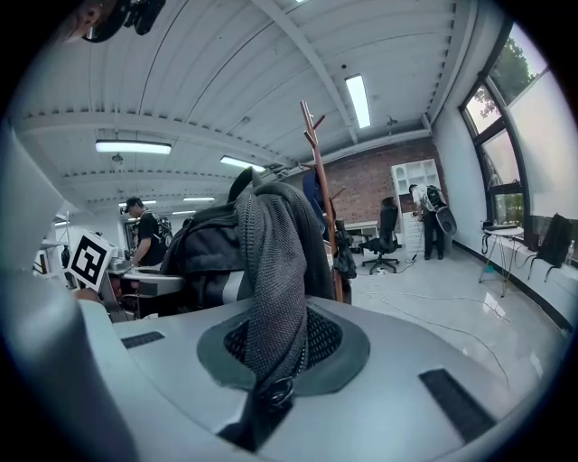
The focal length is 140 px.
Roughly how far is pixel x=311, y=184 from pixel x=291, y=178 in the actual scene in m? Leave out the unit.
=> 3.90
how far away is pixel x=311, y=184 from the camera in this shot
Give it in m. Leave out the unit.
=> 0.62
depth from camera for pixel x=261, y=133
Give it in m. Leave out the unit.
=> 2.37
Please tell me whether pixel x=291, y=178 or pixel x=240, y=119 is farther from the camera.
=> pixel x=291, y=178
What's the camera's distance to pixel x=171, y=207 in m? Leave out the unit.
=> 4.85
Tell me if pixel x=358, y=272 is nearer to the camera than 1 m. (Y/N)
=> N
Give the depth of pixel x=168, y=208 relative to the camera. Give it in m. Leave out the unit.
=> 4.84
